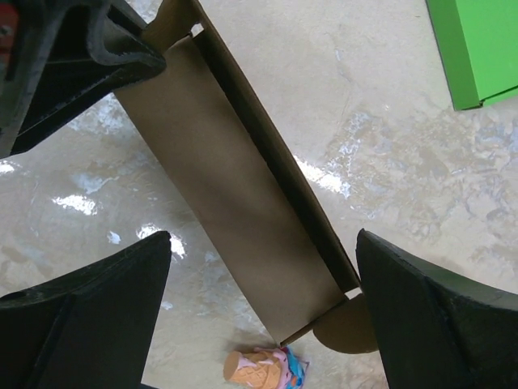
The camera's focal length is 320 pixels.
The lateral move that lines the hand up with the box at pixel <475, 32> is eighteen centimetres to the right.
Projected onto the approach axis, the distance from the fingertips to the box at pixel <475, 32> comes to nineteen centimetres.
